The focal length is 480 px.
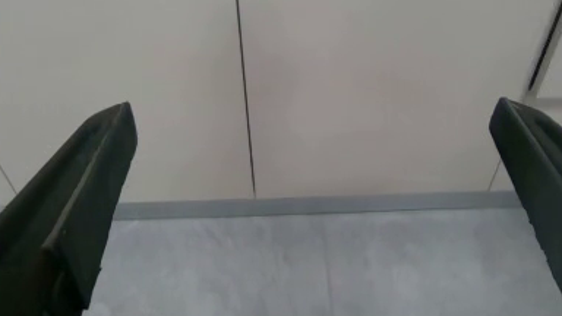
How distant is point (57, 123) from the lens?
28.01 inches

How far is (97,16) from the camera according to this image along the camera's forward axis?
595mm

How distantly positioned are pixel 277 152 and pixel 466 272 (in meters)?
0.413

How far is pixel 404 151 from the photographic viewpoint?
78.6 centimetres

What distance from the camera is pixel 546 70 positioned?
683mm

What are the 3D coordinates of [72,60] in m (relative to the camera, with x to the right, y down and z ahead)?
(-0.285, -0.132, 0.637)

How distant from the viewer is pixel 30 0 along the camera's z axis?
1.886ft

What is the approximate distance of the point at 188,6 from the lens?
592mm

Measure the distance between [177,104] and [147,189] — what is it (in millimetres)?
198

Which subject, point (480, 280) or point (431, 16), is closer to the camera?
point (431, 16)

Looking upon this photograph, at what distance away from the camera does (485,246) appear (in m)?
0.909

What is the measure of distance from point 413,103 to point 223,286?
453 millimetres

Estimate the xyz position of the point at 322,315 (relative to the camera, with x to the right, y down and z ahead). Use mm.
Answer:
(67, 263, 809)

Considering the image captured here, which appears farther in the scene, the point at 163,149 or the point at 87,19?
the point at 163,149

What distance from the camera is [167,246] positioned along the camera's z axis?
908mm

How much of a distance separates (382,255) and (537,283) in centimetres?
27.6

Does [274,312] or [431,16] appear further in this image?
[274,312]

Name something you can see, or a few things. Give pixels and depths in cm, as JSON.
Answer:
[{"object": "floor", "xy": [297, 294], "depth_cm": 83.6}]
